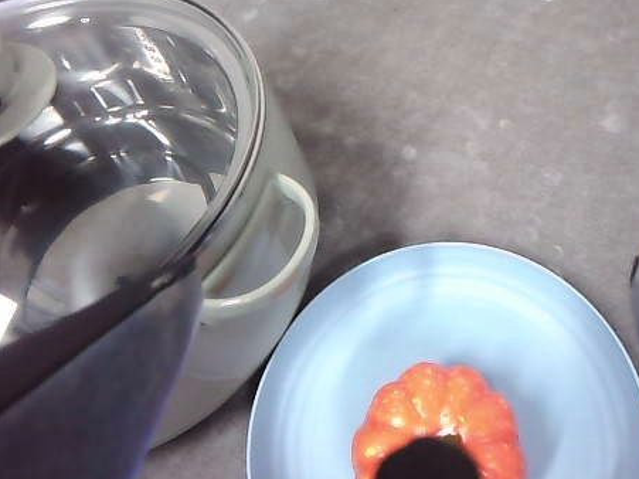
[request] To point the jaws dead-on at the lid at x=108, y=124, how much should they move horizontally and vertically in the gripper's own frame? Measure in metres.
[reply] Left: 0.196 metres; down: 0.061 metres.
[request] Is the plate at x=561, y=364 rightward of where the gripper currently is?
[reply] Yes.
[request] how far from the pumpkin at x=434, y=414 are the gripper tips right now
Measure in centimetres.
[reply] 18.2 centimetres.
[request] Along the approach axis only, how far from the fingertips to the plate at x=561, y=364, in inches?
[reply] 6.6 inches.
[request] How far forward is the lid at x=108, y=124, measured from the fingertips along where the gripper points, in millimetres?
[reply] 274 millimetres.
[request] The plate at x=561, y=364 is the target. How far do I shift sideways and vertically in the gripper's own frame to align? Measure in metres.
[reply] Right: 0.080 metres; down: 0.164 metres.
